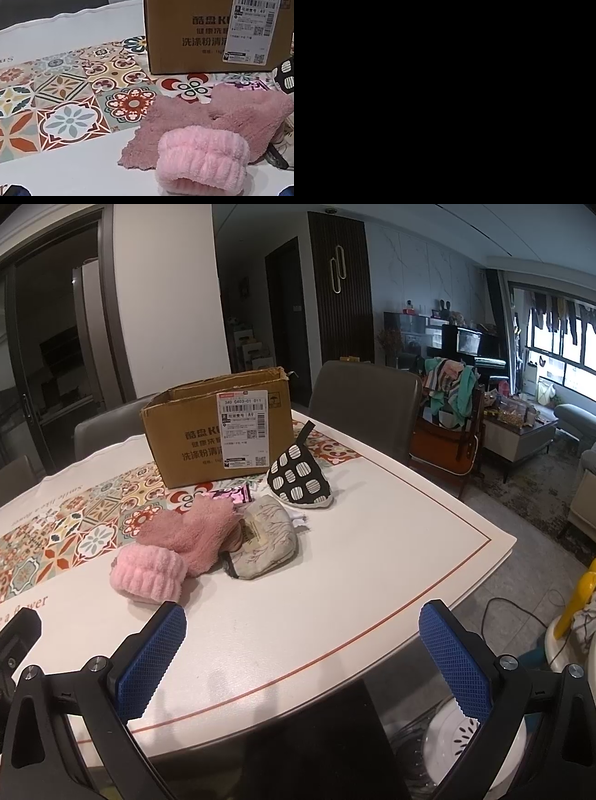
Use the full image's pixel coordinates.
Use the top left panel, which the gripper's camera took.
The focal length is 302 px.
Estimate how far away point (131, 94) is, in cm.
43.3
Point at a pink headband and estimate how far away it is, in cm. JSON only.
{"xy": [201, 165], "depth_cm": 24.7}
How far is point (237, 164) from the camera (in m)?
0.25
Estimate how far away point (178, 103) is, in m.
0.40
